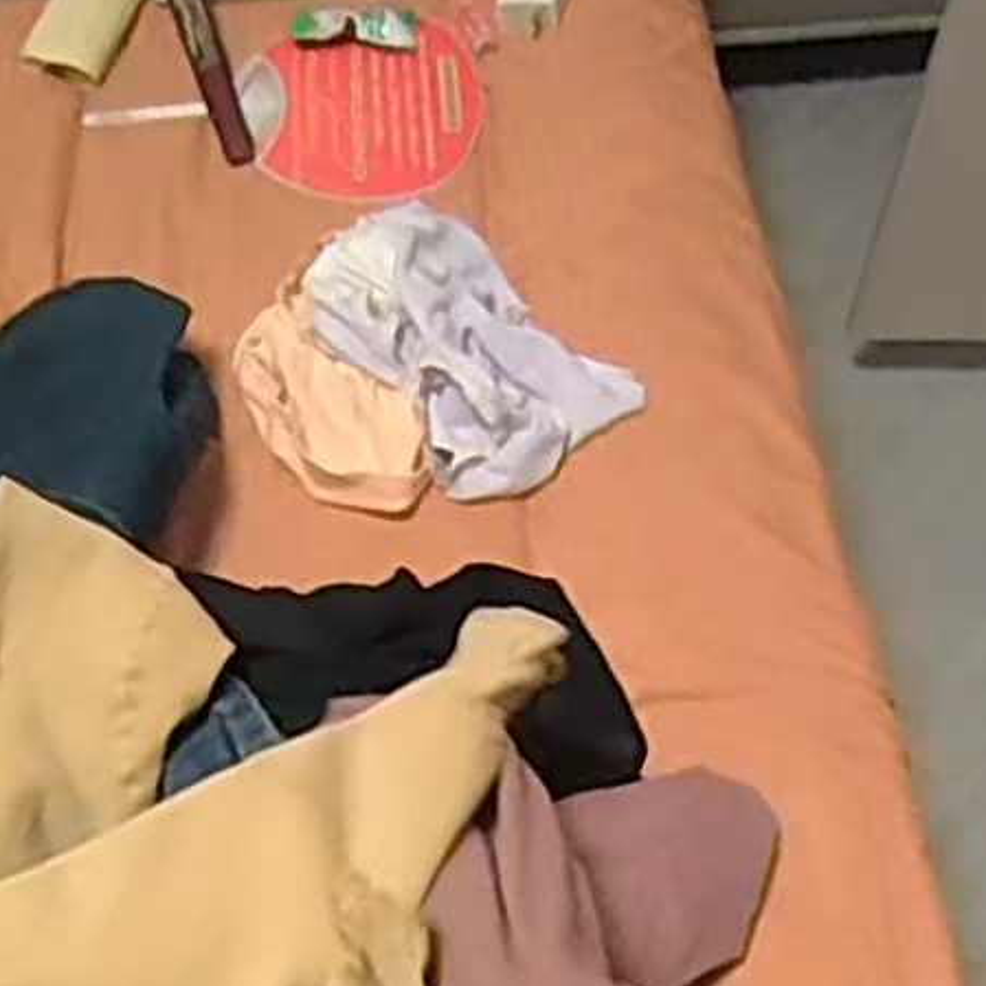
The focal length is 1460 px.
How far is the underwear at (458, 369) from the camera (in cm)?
99.4
